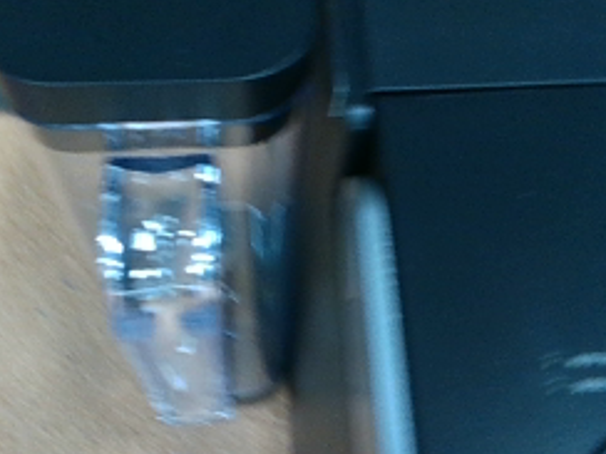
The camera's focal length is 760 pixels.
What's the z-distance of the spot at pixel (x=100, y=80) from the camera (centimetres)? 16.7 cm
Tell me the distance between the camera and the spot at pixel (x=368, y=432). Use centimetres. 15.0 cm
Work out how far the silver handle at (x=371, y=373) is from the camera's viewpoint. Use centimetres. 14.8 cm
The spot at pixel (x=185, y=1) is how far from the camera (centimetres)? 17.8 cm
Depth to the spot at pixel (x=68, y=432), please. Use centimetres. 43.1 cm
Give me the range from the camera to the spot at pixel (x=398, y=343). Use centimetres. 14.4 cm
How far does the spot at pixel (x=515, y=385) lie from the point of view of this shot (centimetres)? 14.0 cm
